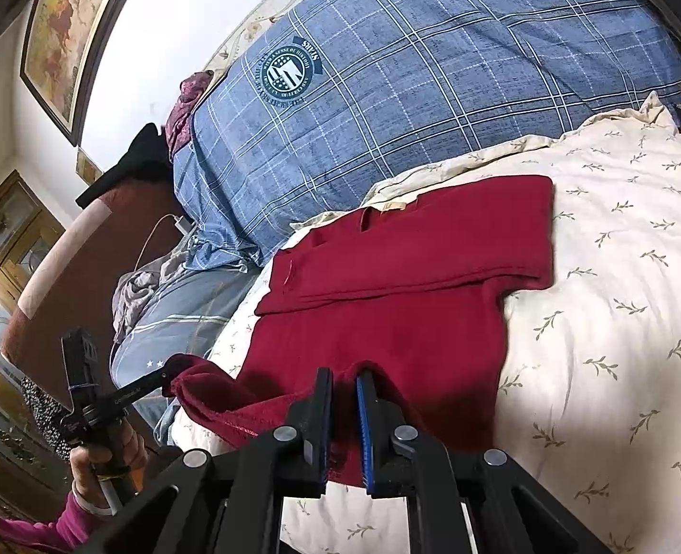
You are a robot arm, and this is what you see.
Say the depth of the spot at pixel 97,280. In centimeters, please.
62.7 cm
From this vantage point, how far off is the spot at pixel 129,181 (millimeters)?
733 mm
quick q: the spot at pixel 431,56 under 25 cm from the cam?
No
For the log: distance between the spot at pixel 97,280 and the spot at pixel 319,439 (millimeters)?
885 mm
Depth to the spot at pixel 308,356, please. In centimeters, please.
30.0 cm
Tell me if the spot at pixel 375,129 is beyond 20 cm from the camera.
Yes
